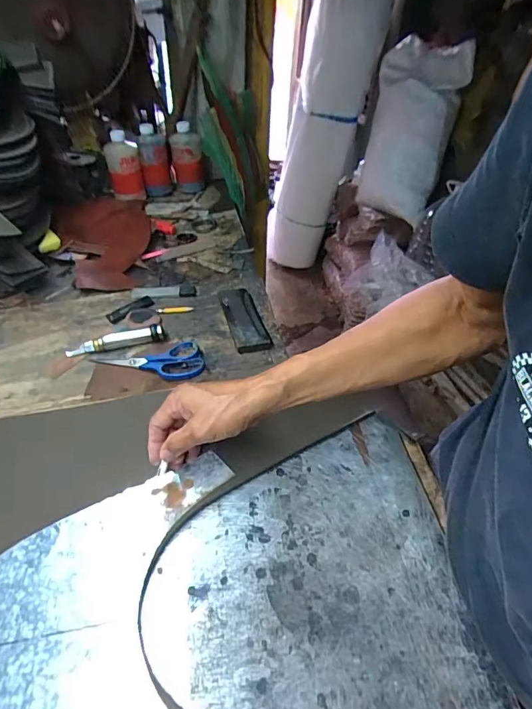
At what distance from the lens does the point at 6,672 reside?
1.140ft

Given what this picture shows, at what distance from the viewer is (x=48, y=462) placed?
0.519 metres

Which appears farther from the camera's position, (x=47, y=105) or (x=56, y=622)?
(x=47, y=105)

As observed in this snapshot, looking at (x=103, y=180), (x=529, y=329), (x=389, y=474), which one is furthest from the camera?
(x=103, y=180)

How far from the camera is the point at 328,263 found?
202.6 centimetres

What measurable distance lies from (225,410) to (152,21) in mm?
1298

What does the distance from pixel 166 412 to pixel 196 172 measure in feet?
2.607

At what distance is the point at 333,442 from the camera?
1.630 feet

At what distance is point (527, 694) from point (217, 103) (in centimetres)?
106.1

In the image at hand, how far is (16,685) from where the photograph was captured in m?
0.342

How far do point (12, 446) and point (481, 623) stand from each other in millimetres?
530

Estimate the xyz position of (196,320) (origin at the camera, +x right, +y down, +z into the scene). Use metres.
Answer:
(-0.116, -0.057, 0.702)

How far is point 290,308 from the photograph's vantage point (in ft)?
6.786

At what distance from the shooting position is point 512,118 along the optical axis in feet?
0.819

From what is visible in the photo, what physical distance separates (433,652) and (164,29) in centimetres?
155.5

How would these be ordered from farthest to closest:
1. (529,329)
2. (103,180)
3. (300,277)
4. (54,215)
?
1. (300,277)
2. (103,180)
3. (54,215)
4. (529,329)

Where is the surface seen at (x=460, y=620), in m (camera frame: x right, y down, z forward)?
(0.171, 0.235, 0.372)

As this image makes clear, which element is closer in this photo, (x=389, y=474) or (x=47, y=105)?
(x=389, y=474)

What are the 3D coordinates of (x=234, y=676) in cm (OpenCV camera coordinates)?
(-2.7, 27.1, 35.1)

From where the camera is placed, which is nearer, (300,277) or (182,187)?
(182,187)

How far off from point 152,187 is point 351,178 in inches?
51.92

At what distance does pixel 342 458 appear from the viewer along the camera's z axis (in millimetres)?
484

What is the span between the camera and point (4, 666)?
350mm
